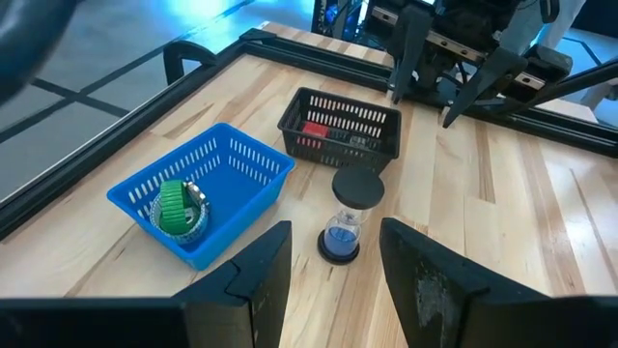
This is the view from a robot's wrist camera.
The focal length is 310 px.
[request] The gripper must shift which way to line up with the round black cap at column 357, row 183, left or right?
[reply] Right
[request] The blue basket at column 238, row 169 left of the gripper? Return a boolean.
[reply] True
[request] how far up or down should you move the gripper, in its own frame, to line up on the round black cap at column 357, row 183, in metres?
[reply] 0.043 m down
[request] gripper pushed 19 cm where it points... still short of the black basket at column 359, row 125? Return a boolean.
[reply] True
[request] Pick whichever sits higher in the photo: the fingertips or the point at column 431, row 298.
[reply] The fingertips
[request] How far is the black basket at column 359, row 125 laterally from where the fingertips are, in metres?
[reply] 0.062 m to the right
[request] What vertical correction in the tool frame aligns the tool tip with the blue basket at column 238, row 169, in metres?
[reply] 0.071 m down
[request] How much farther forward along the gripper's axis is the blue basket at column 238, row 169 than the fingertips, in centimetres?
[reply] Around 27.9 cm
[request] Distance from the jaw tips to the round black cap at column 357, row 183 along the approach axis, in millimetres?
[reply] Around 160 mm
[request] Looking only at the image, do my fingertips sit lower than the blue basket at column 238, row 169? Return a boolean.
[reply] True
